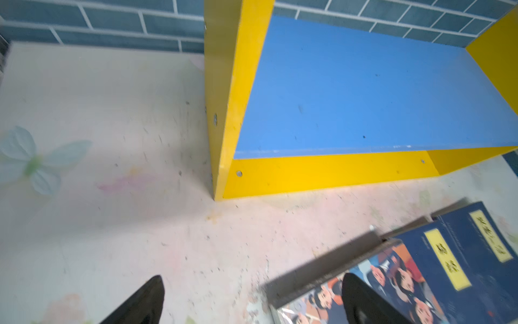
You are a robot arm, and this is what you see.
**Question:** Between the blue board located at (351,91) and the yellow label located at (457,277), which lies closer to the gripper fingers? Reply in plain English.
**Answer:** Checking the blue board located at (351,91) against the yellow label located at (457,277), the one nearer my gripper is the blue board.

